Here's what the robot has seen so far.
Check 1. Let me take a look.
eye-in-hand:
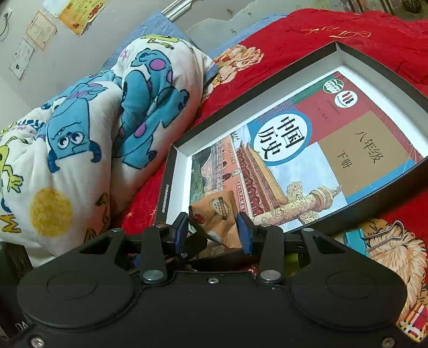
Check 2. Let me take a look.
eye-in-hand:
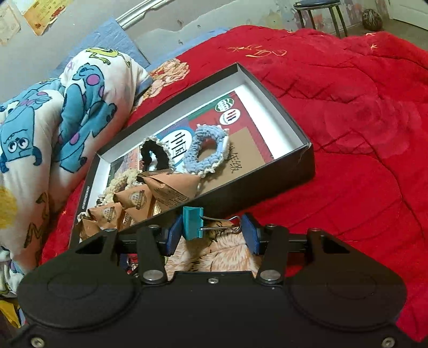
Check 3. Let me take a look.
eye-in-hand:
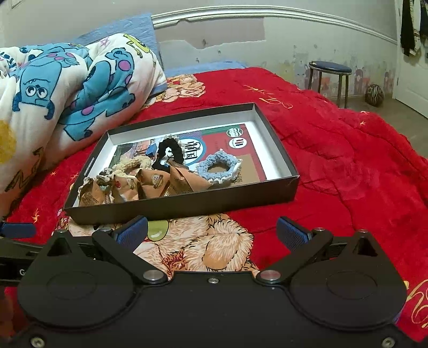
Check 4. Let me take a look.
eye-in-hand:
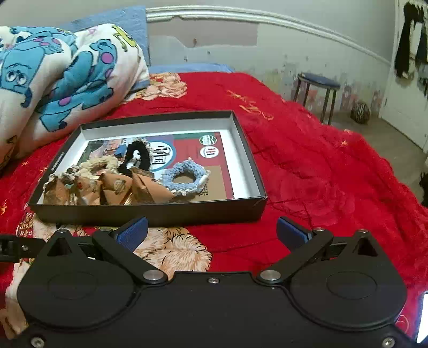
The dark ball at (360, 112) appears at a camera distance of 1600 millimeters.
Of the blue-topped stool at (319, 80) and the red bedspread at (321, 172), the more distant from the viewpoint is the blue-topped stool.
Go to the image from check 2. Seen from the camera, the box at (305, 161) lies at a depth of 142 millimeters.
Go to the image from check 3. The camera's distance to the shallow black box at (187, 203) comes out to 222 millimeters.
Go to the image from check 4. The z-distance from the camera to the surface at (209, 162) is 304 millimeters.
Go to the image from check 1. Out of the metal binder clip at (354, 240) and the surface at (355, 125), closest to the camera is the metal binder clip at (354, 240).
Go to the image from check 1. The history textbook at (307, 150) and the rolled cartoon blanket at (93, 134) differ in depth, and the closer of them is the history textbook.
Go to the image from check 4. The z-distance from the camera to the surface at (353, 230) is 185 millimeters.
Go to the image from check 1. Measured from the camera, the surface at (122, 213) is 399 millimeters away.
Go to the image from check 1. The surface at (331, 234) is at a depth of 123 millimeters.
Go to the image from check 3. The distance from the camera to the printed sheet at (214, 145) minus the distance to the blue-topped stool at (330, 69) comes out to -589 millimeters.
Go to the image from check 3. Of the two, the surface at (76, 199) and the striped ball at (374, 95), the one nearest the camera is the surface at (76, 199).
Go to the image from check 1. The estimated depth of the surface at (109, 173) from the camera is 357 millimeters.
